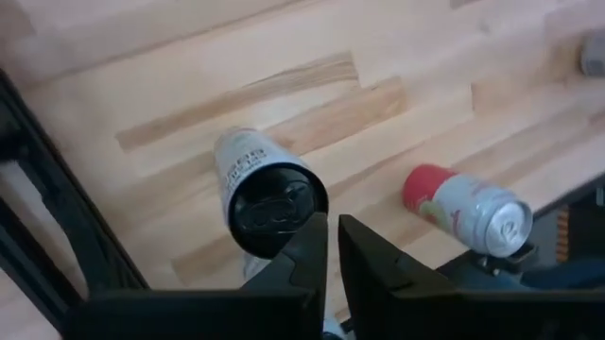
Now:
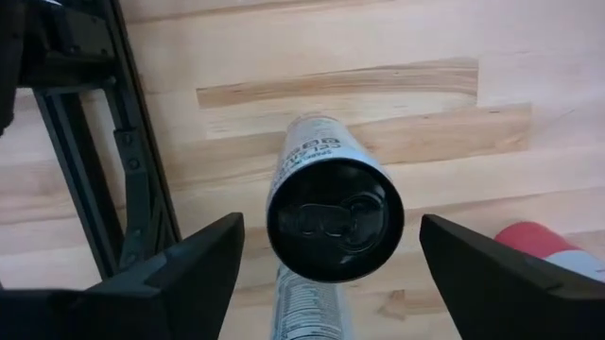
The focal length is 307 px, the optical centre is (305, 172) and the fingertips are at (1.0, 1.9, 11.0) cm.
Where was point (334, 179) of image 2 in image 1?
[269, 181]
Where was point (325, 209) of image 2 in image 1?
[269, 204]
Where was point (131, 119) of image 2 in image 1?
[57, 181]
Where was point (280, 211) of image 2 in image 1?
[236, 216]
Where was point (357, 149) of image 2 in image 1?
[279, 151]
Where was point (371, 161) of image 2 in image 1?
[293, 157]
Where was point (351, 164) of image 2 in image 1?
[278, 166]
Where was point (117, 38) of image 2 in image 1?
[16, 109]
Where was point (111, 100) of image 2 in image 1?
[28, 169]
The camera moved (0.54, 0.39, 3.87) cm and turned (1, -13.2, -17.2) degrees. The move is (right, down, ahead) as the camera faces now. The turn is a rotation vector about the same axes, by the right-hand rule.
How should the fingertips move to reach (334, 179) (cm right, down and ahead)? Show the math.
Match in image 1: (269, 181)
Lens distortion: small
With the camera's turn undone = (269, 181) rotated by (-1, 13.2, 17.2) degrees = (337, 186)
Parallax in y = 186 - 179 = 7 px, too small to triangulate
Depth by eye ≈ 11.5 cm
Right of the camera = (x - centre x) × depth / focal length = (334 - 305) × 11.5 / 307 = 1.1 cm
Down from the camera = (y - centre y) × depth / focal length = (179 - 172) × 11.5 / 307 = 0.3 cm
Offset = (right, down, depth) - fingertips = (1.1, 0.3, 11.5) - (1.0, 1.9, 11.0) = (0.1, -1.6, 0.5) cm
Would closing now pinch that exact spot? maybe
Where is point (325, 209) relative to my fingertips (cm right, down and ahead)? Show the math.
Match in image 1: (269, 204)
Lens distortion: small
With the camera's turn undone = (269, 204) rotated by (-1, 13.2, 17.2) degrees = (330, 208)
Parallax in x = 330 - 325 = 5 px, too small to triangulate
Depth by eye ≈ 11.8 cm
Right of the camera = (x - centre x) × depth / focal length = (325 - 305) × 11.8 / 307 = 0.8 cm
Down from the camera = (y - centre y) × depth / focal length = (209 - 172) × 11.8 / 307 = 1.4 cm
Offset = (right, down, depth) - fingertips = (0.8, 1.4, 11.8) - (1.0, 1.9, 11.0) = (-0.2, -0.5, 0.8) cm
Would closing now pinch that exact spot? maybe
